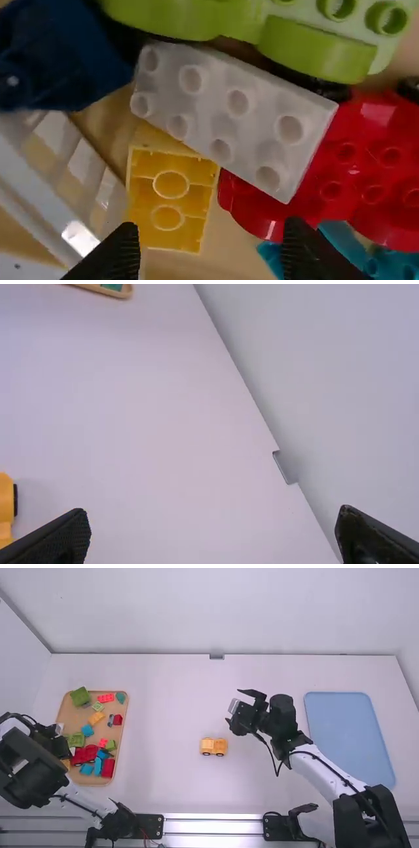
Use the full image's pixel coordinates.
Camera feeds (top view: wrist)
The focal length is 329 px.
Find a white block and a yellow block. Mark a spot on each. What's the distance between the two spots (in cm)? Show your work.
White block: at (227, 111), depth ≈ 10.0 cm
Yellow block: at (170, 200), depth ≈ 12.5 cm
Difference in the image plane ≈ 3.9 cm
Depth difference = 12.5 − 10.0 = 2.5 cm
Total distance = √(difference in the image plane² + depth difference²) = √(3.9² + 2.5²) = 4.6 cm
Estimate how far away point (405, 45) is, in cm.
12.4
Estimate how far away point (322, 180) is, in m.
0.119
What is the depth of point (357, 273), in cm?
6.2
